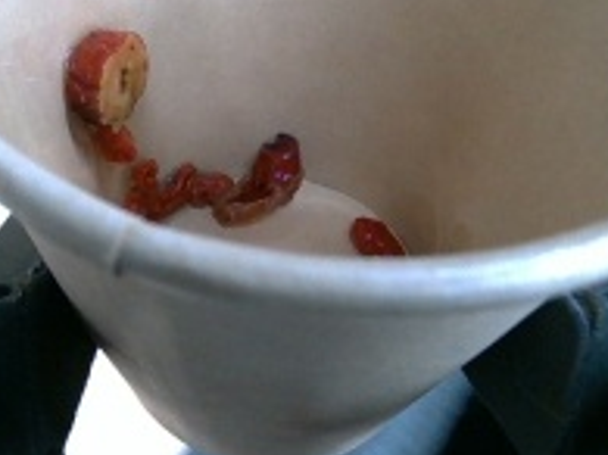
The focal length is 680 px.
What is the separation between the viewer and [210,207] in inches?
4.69

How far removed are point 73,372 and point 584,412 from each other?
0.061 meters

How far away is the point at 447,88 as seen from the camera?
0.097 metres

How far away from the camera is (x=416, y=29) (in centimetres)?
9.6

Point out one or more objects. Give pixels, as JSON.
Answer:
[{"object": "paper cup", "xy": [366, 151]}]

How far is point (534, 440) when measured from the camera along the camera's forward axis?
85 mm

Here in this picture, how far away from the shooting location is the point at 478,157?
0.095m

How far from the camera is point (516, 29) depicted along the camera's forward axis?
0.087 m

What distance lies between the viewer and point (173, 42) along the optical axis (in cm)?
9.6

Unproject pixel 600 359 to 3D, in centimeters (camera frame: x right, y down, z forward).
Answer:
(3.1, 1.4, 7.7)

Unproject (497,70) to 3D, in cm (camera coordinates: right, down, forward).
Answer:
(2.5, -2.0, 9.1)

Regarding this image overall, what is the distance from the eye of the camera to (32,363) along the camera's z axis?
0.237ft

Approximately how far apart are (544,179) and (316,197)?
0.050m

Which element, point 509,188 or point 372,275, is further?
point 509,188

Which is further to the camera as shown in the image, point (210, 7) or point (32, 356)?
point (210, 7)

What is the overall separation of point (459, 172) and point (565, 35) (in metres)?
0.024

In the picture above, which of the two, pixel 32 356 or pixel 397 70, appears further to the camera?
pixel 397 70
